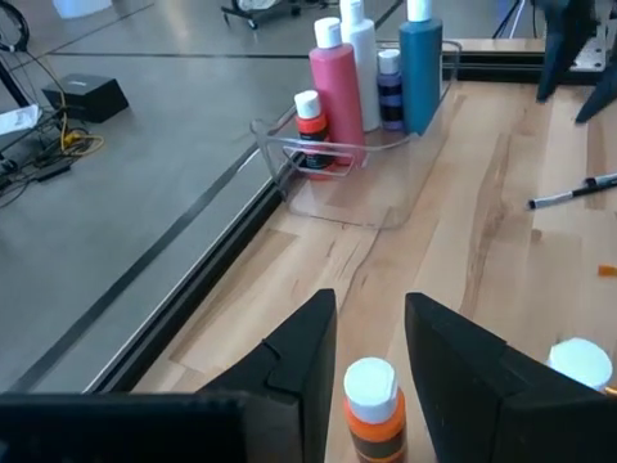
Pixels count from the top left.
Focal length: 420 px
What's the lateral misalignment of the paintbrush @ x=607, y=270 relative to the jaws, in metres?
0.224 to the right
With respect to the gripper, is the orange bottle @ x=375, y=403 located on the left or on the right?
right
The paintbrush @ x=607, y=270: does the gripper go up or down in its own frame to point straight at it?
down
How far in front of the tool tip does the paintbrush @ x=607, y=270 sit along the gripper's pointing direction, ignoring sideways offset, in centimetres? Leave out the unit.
22.7
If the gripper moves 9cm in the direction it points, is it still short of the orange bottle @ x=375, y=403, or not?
No.
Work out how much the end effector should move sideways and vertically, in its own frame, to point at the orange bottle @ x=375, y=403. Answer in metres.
0.011 to the right, 0.090 down
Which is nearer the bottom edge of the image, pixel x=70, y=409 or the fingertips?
Pixel x=70, y=409.
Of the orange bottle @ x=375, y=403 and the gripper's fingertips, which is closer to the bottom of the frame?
The orange bottle @ x=375, y=403.
